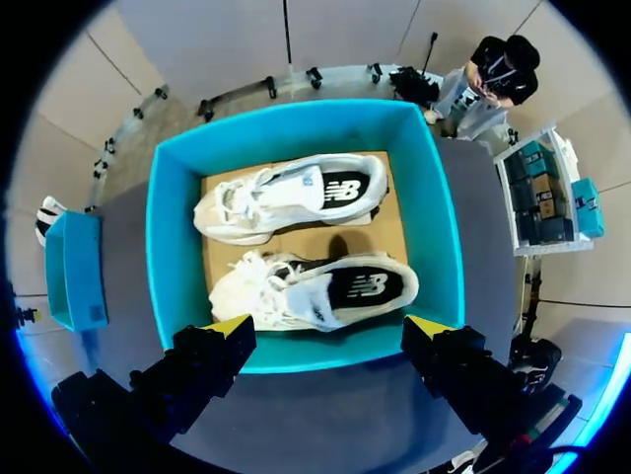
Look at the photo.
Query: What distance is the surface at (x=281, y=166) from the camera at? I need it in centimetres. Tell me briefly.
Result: 24 centimeters, roughly.
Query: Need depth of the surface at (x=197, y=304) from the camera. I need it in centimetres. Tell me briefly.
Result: Close to 28 centimeters.
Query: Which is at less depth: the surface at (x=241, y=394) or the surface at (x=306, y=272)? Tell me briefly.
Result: It's the surface at (x=306, y=272).
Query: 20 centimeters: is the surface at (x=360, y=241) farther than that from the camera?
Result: yes
